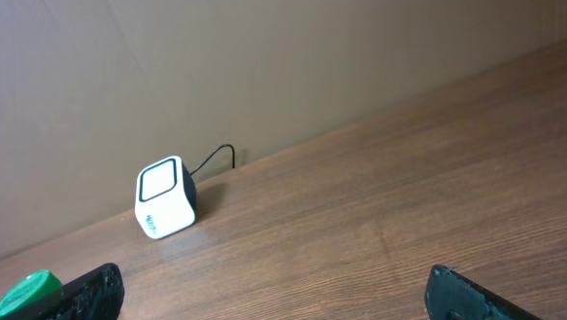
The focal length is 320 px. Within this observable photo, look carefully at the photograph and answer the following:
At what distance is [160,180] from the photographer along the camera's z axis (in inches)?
21.00

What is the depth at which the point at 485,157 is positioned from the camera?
0.384 m

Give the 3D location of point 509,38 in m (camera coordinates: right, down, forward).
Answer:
(0.408, -0.219, 0.578)

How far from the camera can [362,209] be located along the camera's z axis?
390 mm

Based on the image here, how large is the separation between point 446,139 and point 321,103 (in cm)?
24.1

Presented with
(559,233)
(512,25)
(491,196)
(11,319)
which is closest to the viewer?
(11,319)

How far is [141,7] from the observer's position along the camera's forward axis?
531 mm

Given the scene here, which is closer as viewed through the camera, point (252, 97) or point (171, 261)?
point (171, 261)

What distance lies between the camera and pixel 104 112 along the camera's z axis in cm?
60.3

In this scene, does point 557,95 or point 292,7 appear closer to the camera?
point 557,95

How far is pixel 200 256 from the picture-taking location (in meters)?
0.433

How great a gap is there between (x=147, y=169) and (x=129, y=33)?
0.242 meters

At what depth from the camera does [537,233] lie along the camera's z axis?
274 mm

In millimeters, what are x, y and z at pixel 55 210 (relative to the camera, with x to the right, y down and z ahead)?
(-514, 114, 688)

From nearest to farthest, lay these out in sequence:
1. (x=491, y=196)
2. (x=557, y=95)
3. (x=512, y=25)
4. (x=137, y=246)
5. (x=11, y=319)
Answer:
(x=11, y=319) < (x=491, y=196) < (x=557, y=95) < (x=137, y=246) < (x=512, y=25)

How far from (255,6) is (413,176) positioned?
0.379 m

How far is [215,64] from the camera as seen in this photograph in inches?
22.70

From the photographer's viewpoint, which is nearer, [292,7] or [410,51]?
[292,7]

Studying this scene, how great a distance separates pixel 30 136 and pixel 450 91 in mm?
814

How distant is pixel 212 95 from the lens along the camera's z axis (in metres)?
0.600

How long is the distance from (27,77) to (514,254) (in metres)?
0.770

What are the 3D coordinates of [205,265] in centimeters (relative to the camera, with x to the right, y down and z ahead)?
(-10.4, 13.9, 41.2)

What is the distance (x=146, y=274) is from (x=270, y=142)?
0.332m
